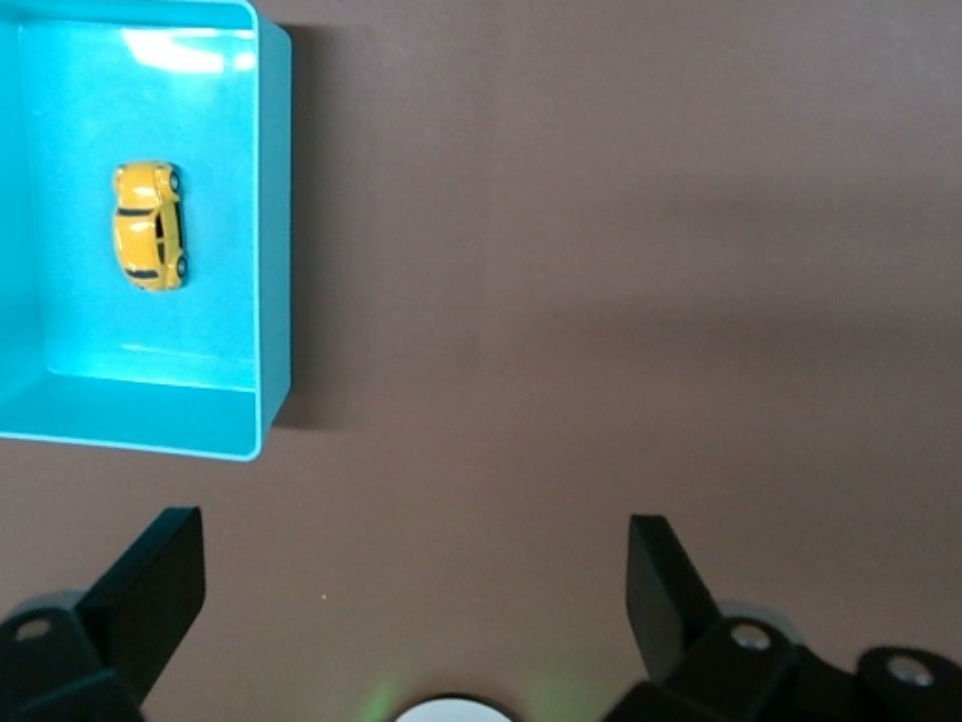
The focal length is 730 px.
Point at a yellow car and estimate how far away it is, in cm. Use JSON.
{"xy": [148, 228], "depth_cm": 56.5}
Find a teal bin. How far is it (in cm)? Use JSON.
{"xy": [43, 88], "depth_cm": 57.8}
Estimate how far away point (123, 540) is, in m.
0.67
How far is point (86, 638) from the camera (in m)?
0.10
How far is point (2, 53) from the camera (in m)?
0.56
